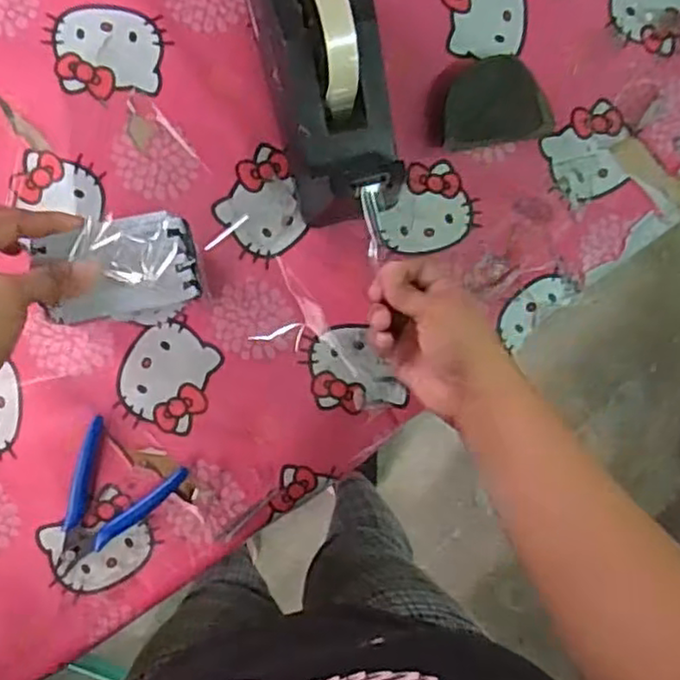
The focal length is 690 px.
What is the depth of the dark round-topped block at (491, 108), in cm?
56.0
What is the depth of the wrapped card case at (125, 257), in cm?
41.7
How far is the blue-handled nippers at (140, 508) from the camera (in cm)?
53.9
